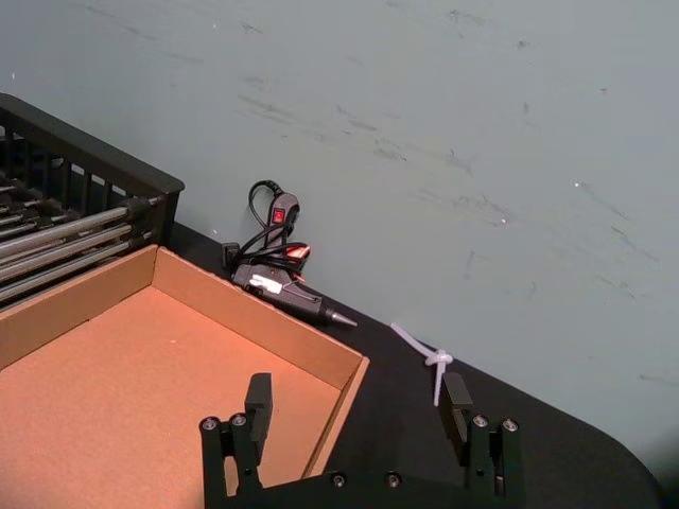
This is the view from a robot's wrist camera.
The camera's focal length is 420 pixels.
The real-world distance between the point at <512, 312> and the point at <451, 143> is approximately 17 cm.
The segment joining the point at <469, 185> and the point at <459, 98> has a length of 7 cm.
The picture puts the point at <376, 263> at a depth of 42 cm.
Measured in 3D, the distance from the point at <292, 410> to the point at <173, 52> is 35 cm.
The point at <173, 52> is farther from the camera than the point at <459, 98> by 7 cm.
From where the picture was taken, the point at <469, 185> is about 36 cm away.
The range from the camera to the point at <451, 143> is 35 cm.
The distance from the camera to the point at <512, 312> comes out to 39 cm.
